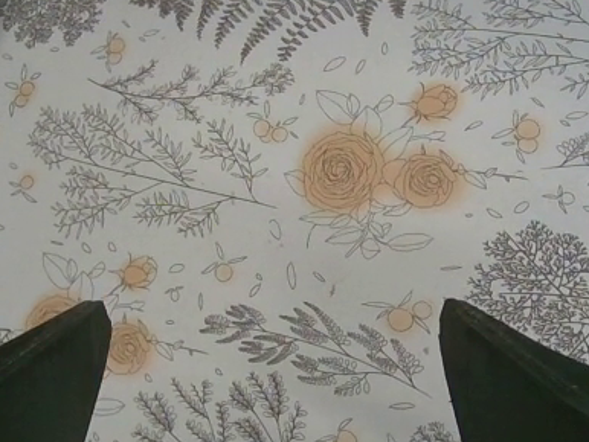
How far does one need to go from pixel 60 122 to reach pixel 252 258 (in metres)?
0.142

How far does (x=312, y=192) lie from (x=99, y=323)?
17.2cm

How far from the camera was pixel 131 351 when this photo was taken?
30.1 cm

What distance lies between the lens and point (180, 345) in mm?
296

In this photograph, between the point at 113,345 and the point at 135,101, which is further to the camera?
the point at 135,101

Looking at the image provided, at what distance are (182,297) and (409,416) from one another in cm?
12.3

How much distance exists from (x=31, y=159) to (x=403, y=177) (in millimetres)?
210

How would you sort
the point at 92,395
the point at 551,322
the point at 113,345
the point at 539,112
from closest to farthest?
the point at 92,395
the point at 551,322
the point at 539,112
the point at 113,345

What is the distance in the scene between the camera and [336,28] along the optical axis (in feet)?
1.031

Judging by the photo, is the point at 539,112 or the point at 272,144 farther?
the point at 272,144

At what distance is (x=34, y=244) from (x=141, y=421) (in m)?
0.115

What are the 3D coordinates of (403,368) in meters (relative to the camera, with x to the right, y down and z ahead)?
(0.049, 0.067, 0.270)

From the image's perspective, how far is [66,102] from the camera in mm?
342

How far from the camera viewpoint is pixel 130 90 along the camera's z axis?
0.334 meters

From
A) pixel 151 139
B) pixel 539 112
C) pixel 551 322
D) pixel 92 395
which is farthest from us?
pixel 151 139

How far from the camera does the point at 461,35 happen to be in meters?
0.298

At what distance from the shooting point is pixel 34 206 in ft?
1.090

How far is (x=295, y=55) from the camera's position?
1.038 feet

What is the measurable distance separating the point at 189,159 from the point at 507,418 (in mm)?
241

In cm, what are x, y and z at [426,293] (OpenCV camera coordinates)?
(6.0, 3.3, 27.5)

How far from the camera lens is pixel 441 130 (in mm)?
290

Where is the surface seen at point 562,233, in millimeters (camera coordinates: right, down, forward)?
(119, 6, 268)

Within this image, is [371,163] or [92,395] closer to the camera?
[92,395]
